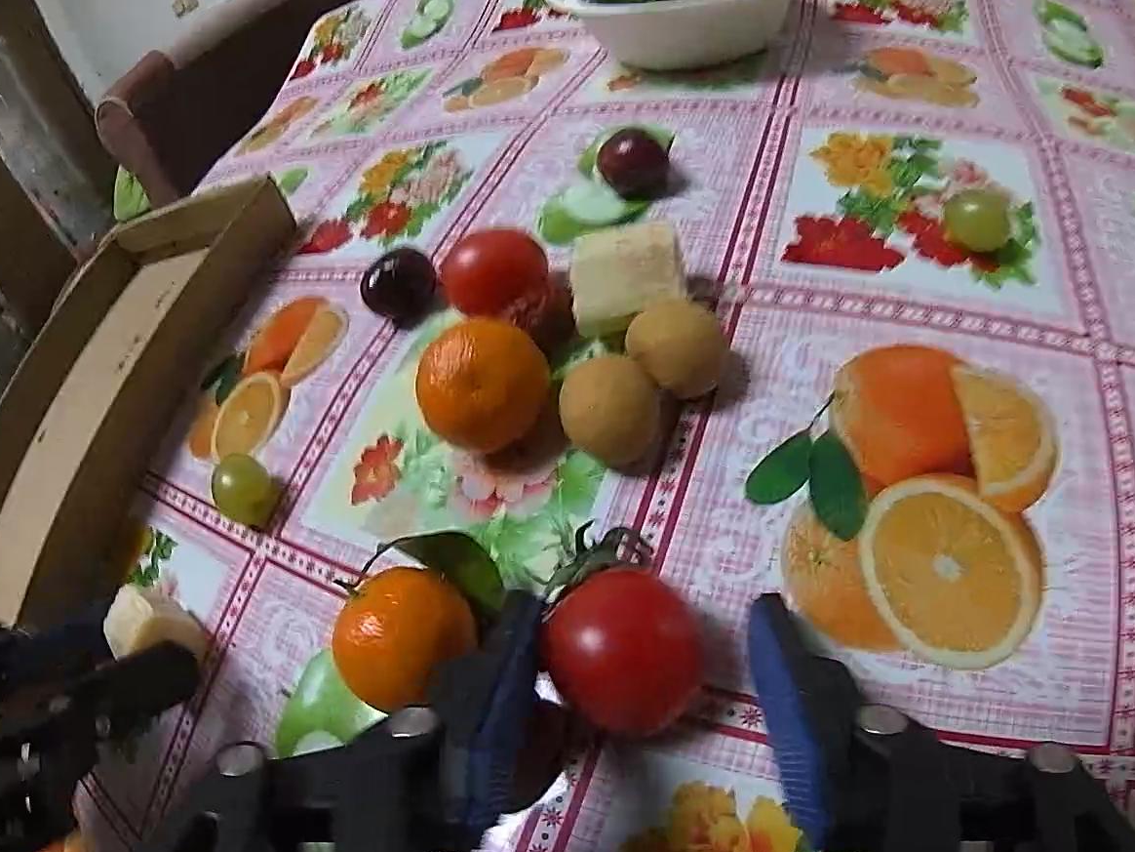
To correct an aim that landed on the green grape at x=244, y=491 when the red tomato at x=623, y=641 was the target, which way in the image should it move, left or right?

right

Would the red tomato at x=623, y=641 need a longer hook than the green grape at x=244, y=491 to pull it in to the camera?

no

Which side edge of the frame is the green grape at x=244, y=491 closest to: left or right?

left

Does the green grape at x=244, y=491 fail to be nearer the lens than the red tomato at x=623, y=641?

yes

